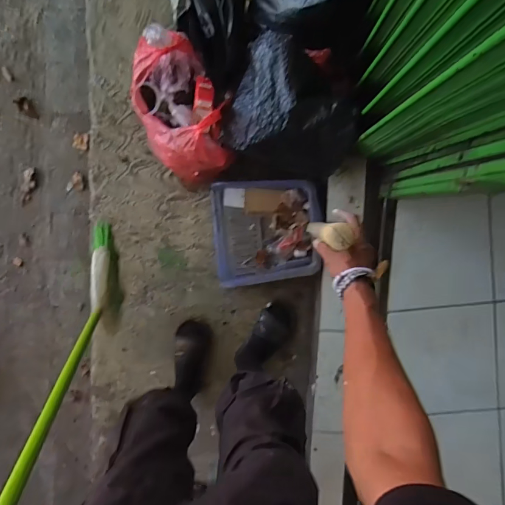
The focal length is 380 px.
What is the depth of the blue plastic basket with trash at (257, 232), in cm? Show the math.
Edge pixels: (212, 219), (324, 219)
Physical span ≈ 32.5 cm
Span in the image = 324 - 212 = 112 px
Depth = focal length * physical span / span in the image = 380 * 32.5 / 112 = 110.3 cm
